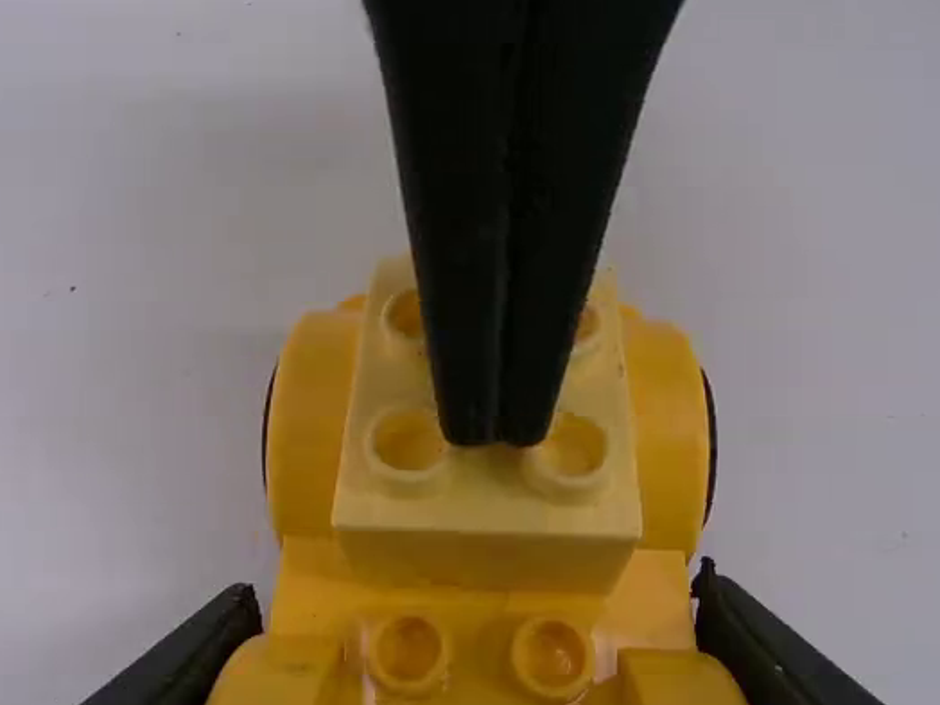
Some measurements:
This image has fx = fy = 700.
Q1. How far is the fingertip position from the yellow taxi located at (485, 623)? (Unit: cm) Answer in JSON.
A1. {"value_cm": 1.6}

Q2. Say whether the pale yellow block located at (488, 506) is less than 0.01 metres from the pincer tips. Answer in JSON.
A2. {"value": false}

